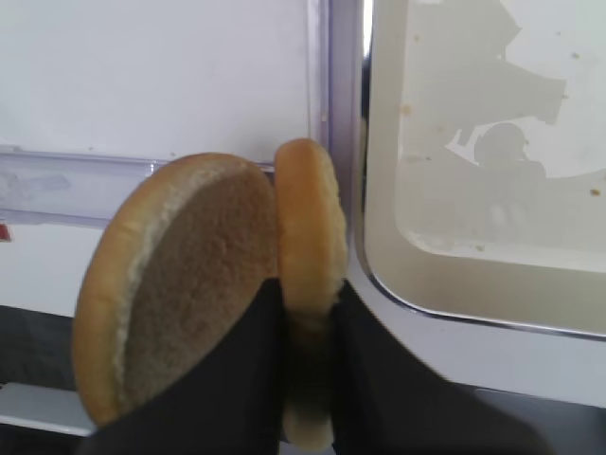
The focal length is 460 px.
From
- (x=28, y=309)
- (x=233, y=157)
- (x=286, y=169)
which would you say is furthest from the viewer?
(x=28, y=309)

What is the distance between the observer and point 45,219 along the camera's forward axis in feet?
0.732

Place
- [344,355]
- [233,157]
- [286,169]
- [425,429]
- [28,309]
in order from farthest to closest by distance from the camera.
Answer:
1. [28,309]
2. [233,157]
3. [286,169]
4. [344,355]
5. [425,429]

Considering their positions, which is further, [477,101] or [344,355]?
[477,101]

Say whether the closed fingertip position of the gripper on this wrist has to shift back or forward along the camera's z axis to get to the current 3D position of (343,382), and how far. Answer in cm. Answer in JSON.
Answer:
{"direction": "back", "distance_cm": 3.5}

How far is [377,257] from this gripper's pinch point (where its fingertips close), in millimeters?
58

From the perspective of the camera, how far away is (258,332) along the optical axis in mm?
88

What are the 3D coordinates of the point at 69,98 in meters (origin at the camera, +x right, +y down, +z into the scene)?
(-0.094, -0.043, 0.188)

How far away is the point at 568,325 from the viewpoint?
155 mm

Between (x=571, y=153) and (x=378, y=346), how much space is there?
10.9 cm

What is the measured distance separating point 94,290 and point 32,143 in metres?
0.126

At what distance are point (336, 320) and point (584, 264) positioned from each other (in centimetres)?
11.9

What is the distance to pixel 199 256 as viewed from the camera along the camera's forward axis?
133 millimetres

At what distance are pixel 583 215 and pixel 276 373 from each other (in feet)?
0.418

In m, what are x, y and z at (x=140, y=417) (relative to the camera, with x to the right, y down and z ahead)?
(-0.021, 0.027, 0.061)

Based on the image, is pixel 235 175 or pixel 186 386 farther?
pixel 235 175

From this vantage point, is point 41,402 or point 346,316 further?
point 41,402

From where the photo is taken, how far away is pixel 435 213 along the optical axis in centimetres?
17.2

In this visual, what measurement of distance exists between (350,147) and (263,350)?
0.335 ft

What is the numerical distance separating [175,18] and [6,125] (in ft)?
0.319

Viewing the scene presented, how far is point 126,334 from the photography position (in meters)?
0.111

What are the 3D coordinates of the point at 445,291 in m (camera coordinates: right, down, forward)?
(0.051, 0.031, 0.168)

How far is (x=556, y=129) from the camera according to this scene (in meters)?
0.149

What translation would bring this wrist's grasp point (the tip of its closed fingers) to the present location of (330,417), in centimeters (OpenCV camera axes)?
(0.5, 2.2, -1.1)

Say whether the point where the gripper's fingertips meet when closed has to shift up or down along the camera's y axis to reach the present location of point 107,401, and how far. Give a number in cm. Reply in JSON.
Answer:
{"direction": "down", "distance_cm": 1.9}

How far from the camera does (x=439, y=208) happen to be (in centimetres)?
17.1

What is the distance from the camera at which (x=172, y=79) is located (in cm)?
17.3
